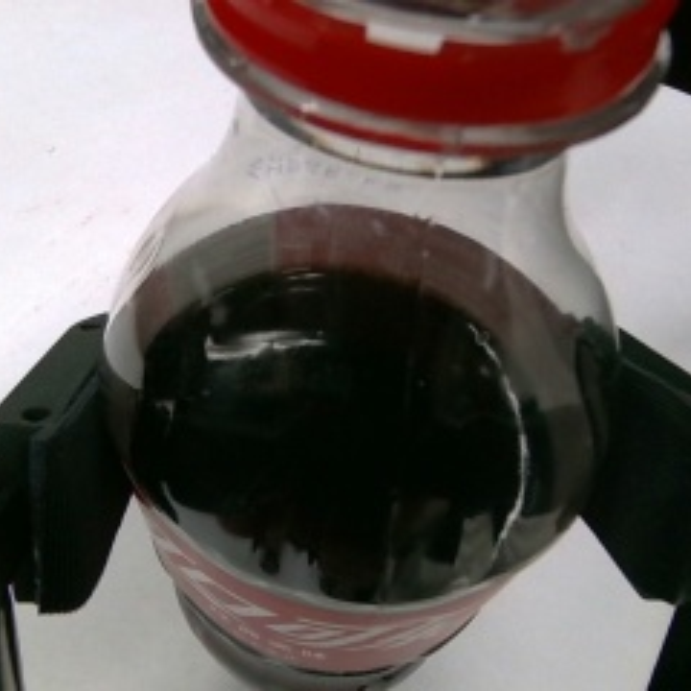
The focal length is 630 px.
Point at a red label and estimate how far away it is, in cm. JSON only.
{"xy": [341, 637], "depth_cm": 8.4}
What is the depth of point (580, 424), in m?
0.08
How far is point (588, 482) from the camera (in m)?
0.08
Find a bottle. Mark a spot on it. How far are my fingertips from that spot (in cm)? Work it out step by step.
Where the fingertips would meet: pixel (350, 381), depth ≈ 11.2 cm
Bottle: pixel (358, 346), depth ≈ 6.7 cm
Forward = object depth − fingertip depth = 6.7 − 11.2 = -4.5 cm
Right of the fingertips ≈ -0.3 cm
Down from the fingertips ≈ -0.6 cm
Distance = √(forward² + right² + down²) = √((-4.5)² + (-0.3)² + (-0.6)²) = 4.5 cm
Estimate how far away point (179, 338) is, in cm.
7.4
